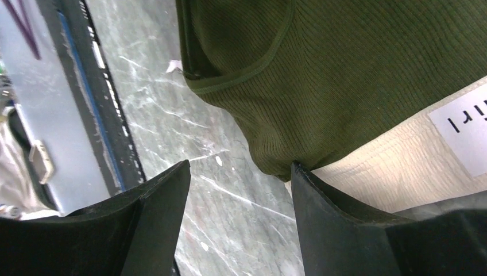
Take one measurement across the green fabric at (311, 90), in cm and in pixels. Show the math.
Actual size ~ 13.1 cm
Opposite edges: (192, 90), (458, 90)
Apparent size = 458 - 192 = 266 px
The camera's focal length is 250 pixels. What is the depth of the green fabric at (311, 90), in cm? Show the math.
Depth = focal length * actual size / apparent size = 250 * 13.1 / 266 = 12.3 cm
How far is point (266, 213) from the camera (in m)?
0.187
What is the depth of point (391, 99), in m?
0.115
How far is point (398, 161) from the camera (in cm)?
12.1
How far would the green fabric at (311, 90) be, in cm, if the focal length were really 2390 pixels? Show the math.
Depth = focal length * actual size / apparent size = 2390 * 13.1 / 266 = 117.7 cm
